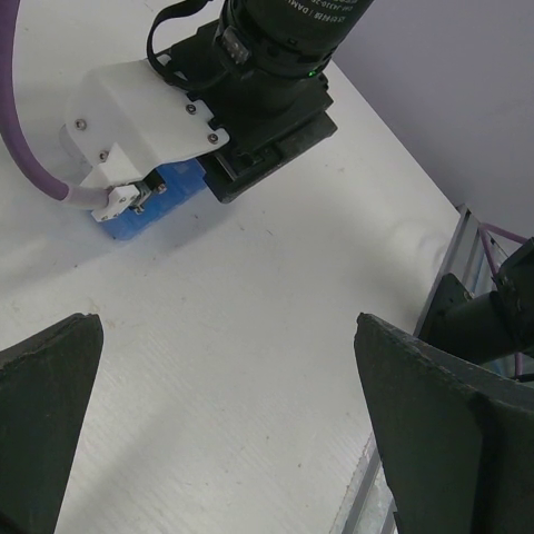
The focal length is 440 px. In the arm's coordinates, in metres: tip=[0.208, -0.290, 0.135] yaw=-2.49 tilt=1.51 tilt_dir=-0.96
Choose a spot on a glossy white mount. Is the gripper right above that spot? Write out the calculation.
Glossy white mount: at (147, 111)
Spot straight below the gripper: (106, 411)
Offset right in the image ~ -0.035 m (measured in the arm's xy plane; from this camera angle, the point appears right of the landing spot)
Offset up in the image ~ 0.115 m
Image right, in the arm's axes = (cos(yaw), sin(yaw)) = (cos(-2.49), sin(-2.49)) = (-0.795, -0.606)
Image up, in the arm's axes = (-sin(yaw), cos(yaw)) = (0.606, -0.795)
Move = offset right * image right + offset up * image up = -0.035 * (-0.795, -0.606) + 0.115 * (0.606, -0.795) = (0.098, -0.070) m
New position = tip + move = (0.208, -0.290) + (0.098, -0.070) = (0.306, -0.360) m
Distance to move = sqrt(0.098**2 + (-0.070)**2) = 0.120 m
Lined up (within 0.02 m)? 0.120 >= 0.02, so no
